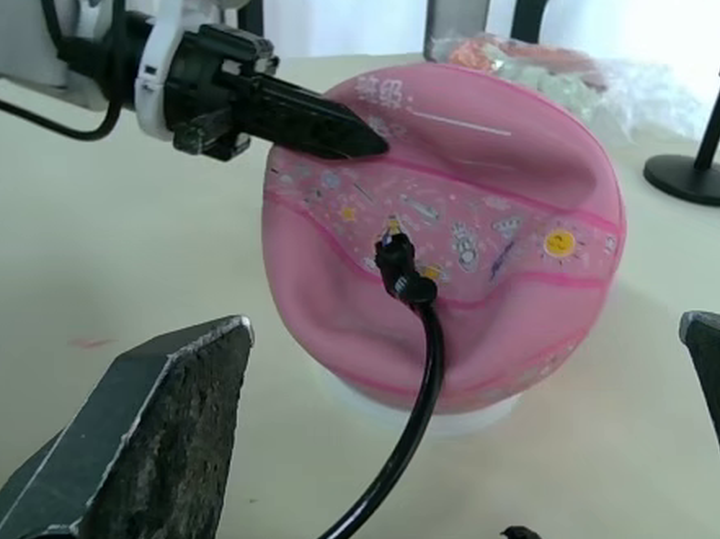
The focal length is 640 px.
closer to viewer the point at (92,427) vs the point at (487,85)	the point at (92,427)
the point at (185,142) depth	30.9 centimeters
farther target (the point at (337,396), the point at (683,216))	the point at (683,216)
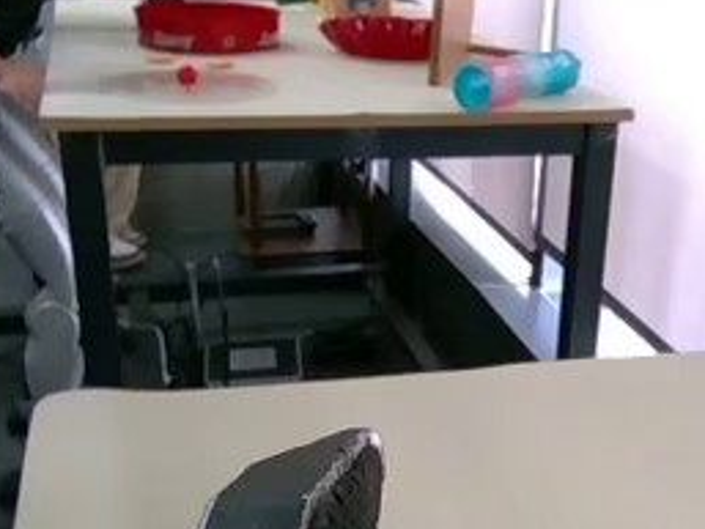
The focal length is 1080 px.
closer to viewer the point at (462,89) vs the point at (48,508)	the point at (48,508)
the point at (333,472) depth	8.4 centimeters
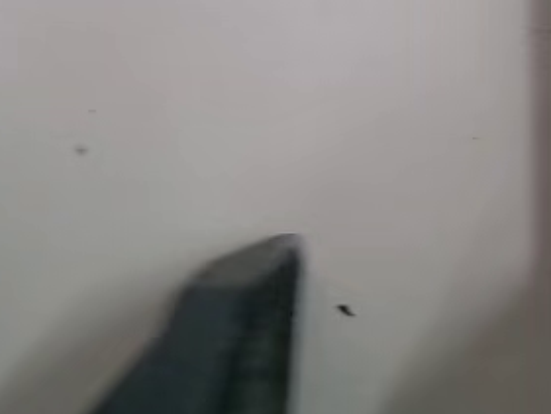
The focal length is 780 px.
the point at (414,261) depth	10.2 centimeters
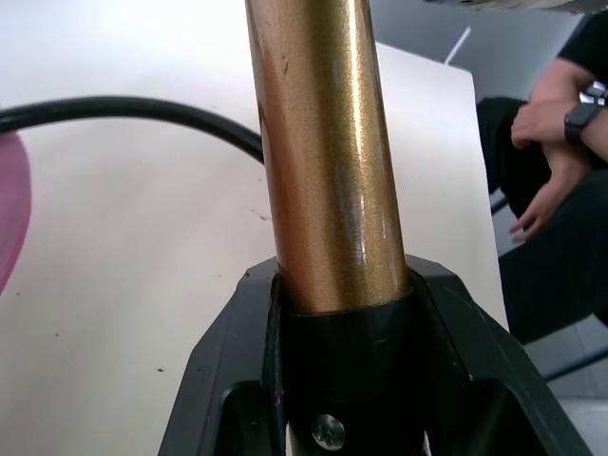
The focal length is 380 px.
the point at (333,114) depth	7.0 centimeters
